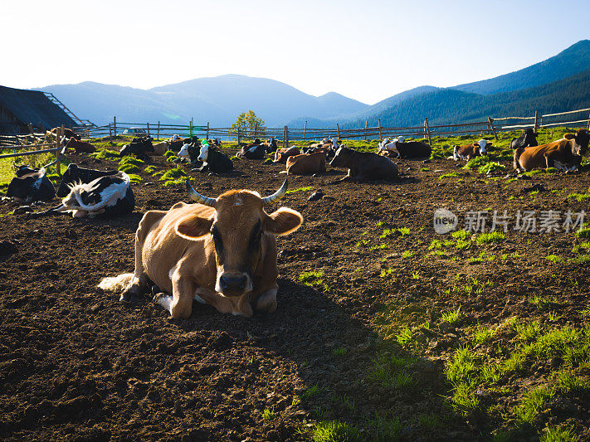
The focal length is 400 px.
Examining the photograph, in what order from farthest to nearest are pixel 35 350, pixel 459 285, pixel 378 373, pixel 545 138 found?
pixel 545 138
pixel 459 285
pixel 35 350
pixel 378 373

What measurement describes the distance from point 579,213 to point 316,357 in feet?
21.9

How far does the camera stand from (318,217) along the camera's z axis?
9.99 metres

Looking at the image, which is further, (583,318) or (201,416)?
(583,318)

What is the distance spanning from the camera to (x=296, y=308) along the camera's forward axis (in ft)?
16.9

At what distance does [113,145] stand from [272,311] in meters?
36.5

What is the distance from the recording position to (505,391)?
3209 mm

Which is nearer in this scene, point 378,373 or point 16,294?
point 378,373

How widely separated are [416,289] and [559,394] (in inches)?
88.7

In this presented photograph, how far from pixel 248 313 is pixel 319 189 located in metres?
9.36

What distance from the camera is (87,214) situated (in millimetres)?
10799

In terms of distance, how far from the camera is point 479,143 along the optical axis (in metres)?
22.5

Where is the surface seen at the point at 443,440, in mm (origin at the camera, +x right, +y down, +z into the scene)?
(1063, 1576, 2859)

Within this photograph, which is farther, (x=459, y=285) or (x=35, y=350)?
(x=459, y=285)

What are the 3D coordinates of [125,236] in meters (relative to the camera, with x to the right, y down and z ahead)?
(-3.94, 0.37, 9.10)

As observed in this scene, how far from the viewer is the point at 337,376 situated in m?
3.70

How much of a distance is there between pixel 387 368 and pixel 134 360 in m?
2.60

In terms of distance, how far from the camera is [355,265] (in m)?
6.55

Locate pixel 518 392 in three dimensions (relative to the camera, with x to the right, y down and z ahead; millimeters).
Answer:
(1766, 1360, 3174)

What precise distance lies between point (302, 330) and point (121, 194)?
811 cm

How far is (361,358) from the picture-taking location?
3.95m

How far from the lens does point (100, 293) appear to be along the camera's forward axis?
6045 millimetres

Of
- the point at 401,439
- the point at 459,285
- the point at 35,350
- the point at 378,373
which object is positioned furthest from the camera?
the point at 459,285
